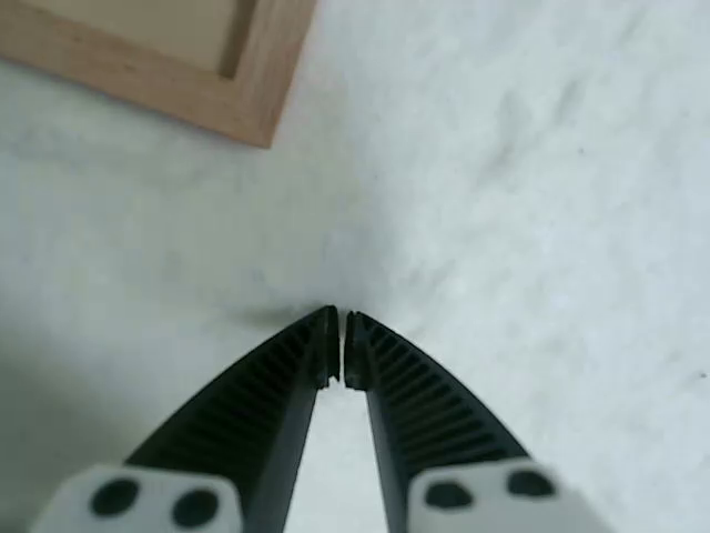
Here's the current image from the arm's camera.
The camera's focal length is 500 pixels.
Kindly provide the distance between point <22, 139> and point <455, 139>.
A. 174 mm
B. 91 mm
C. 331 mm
B.
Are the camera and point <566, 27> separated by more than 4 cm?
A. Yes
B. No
A.
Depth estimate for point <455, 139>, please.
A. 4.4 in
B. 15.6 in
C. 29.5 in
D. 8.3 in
A.
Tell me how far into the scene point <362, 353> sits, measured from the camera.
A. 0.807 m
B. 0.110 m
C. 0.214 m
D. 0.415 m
B.
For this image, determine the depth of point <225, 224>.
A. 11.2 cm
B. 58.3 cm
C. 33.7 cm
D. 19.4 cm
A.
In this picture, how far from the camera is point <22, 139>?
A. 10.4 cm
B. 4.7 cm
A.
